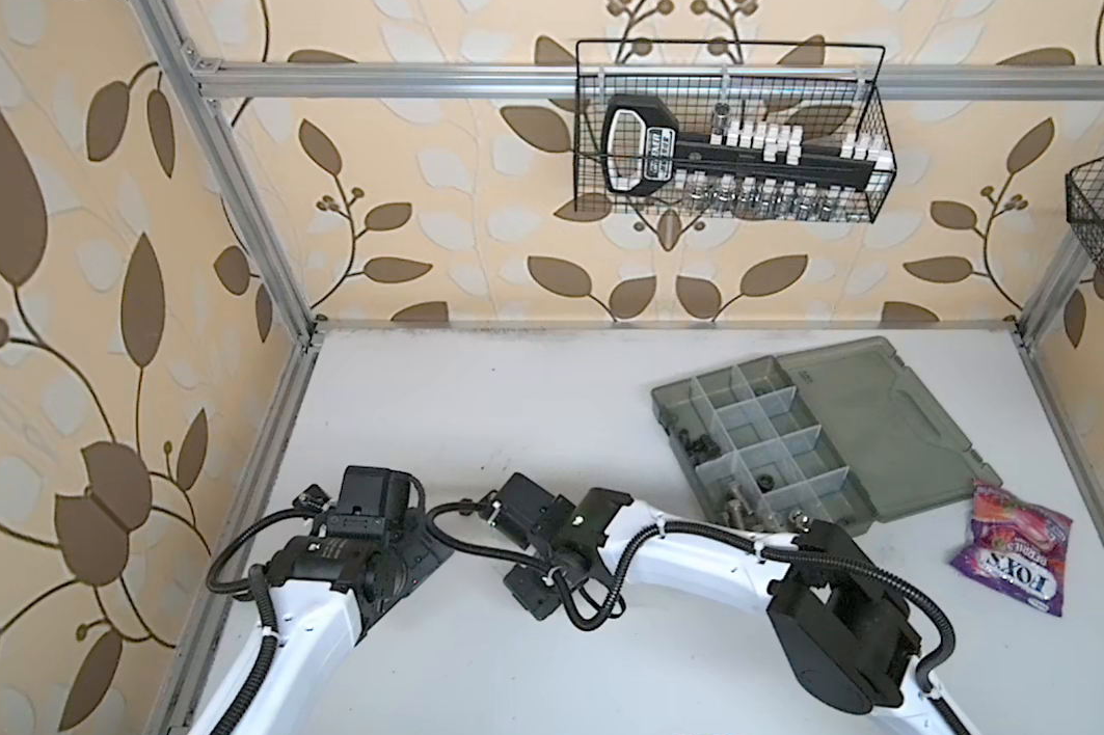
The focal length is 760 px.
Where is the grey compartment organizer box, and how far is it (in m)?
(850, 426), 1.098 m
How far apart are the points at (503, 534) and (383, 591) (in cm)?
17.6
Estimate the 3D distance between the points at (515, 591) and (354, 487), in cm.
25.3
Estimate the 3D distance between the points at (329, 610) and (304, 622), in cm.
1.8
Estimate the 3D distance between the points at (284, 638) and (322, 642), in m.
0.025
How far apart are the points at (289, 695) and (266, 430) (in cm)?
77.1
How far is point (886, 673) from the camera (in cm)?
59.2
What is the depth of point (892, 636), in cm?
59.8
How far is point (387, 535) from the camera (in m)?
0.667
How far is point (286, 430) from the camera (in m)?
1.126
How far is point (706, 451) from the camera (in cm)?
105.6
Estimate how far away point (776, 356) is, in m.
1.140
